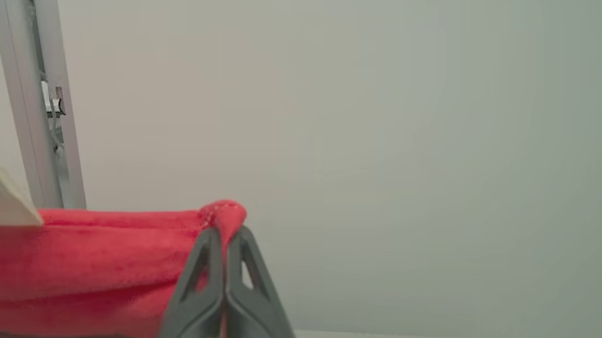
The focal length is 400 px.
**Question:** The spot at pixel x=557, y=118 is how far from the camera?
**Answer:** 510 mm

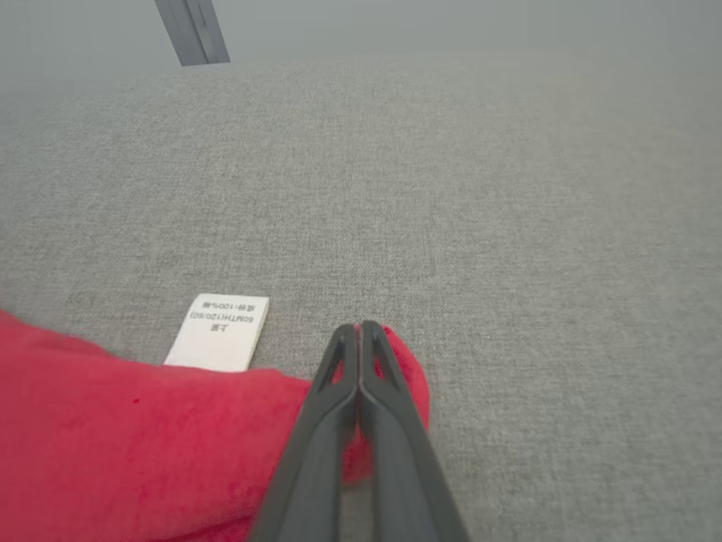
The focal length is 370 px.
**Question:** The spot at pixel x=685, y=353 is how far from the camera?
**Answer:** 113 mm

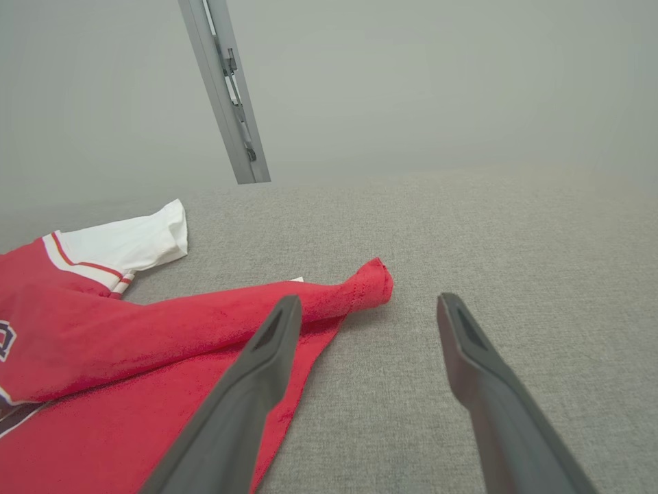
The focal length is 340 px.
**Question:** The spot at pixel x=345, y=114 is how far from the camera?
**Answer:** 670 mm

